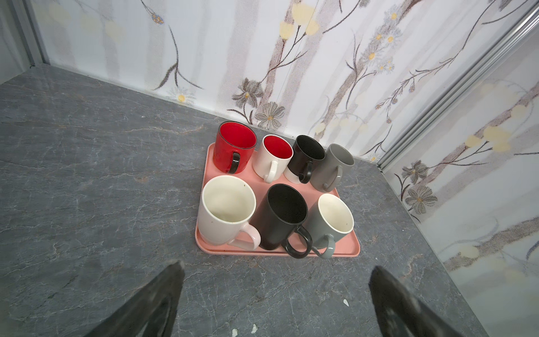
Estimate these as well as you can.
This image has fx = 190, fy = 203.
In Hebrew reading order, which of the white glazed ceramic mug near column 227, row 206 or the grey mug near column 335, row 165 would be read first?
the grey mug

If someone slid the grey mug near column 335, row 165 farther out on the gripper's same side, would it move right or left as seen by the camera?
right

